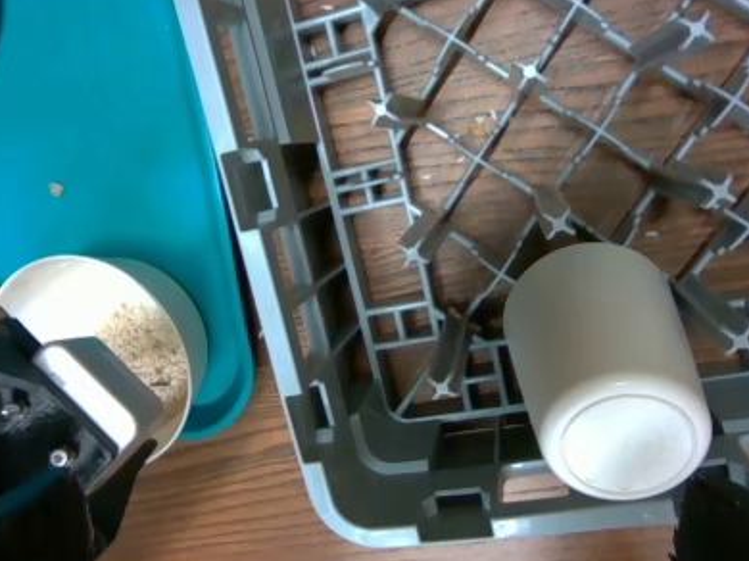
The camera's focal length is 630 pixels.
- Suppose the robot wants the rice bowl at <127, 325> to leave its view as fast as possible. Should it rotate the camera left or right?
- right
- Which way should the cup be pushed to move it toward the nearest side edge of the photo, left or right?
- right
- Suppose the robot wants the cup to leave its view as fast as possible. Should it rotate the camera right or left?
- left
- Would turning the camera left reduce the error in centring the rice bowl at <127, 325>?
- yes
